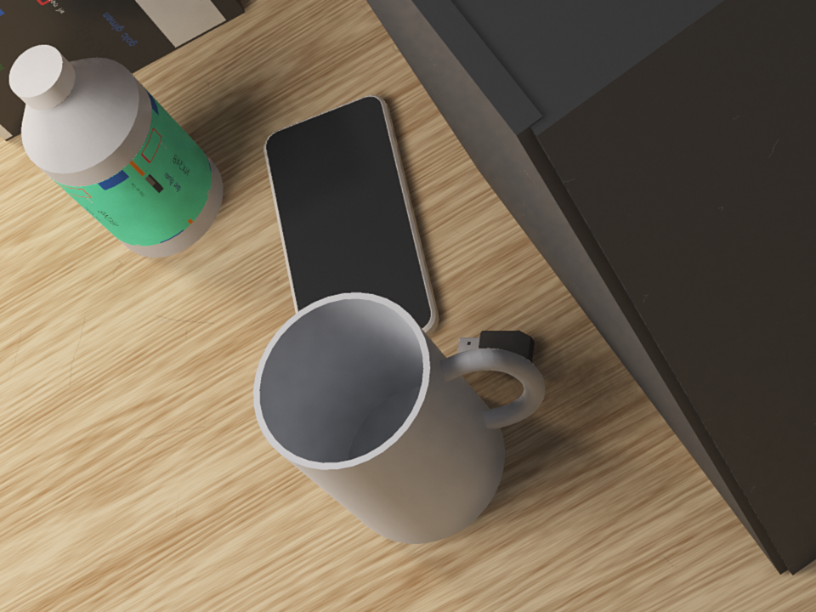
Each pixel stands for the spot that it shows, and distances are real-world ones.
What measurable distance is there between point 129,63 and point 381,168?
18.7cm

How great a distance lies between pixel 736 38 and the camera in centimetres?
48.1

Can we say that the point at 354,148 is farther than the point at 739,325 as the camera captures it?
Yes

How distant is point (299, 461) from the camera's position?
31.48 inches

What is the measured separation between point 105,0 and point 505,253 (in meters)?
0.275

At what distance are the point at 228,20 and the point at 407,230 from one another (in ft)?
0.652

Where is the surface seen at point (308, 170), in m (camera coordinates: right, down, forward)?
(-0.055, -0.074, 0.992)

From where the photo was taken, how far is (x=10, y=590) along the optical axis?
958 mm

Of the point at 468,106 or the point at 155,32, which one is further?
the point at 155,32

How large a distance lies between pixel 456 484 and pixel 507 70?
0.396 metres

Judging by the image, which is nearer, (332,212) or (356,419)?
(356,419)

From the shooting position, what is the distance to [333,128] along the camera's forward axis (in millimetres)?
997

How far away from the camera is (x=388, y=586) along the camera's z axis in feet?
2.900

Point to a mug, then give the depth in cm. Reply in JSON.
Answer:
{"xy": [366, 394], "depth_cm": 90.9}

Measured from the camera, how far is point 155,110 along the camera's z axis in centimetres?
95.0

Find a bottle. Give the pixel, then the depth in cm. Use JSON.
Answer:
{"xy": [116, 150], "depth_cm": 92.3}

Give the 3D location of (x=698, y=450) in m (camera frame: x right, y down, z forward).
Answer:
(0.119, 0.059, 0.742)

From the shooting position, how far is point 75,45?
103.8 cm

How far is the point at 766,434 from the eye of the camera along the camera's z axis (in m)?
0.685
